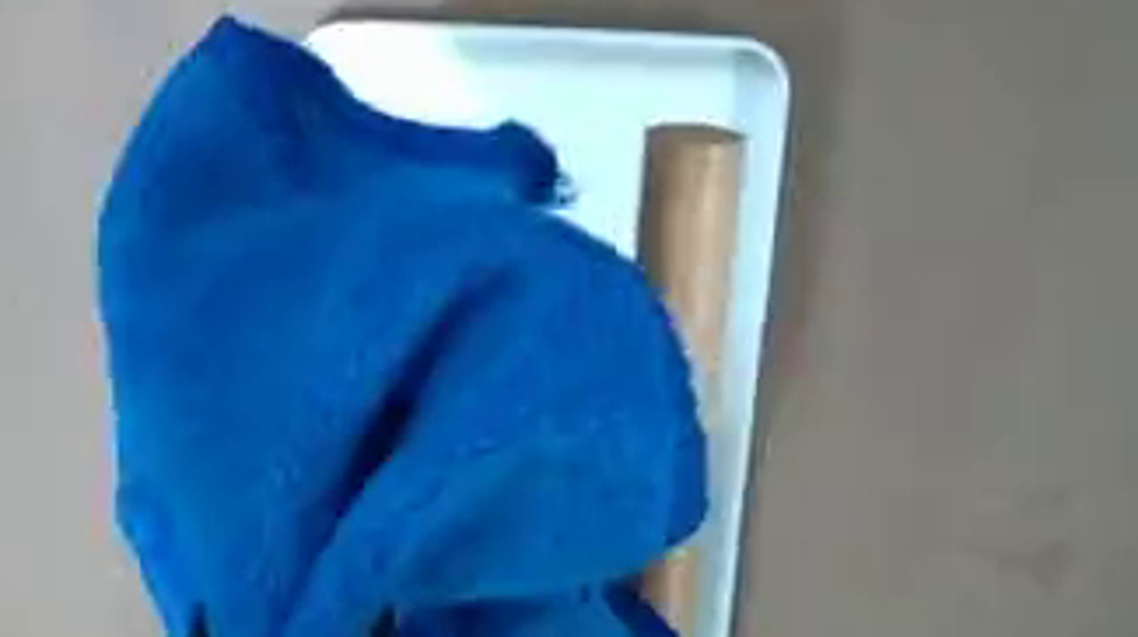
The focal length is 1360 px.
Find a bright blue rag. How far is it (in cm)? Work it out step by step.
Position in the image: (400, 393)
Endpoints: (139, 553), (702, 461)
Size in the image = sqrt((702 - 139)^2 + (553 - 461)^2) = 570 px
Physical size ≈ 6.5 cm
Distance = focal length * physical size / size in the image = 1360 * 6.5 / 570 = 15.5 cm
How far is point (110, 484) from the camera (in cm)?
34.0
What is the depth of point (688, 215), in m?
0.28
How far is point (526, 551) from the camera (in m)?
0.15
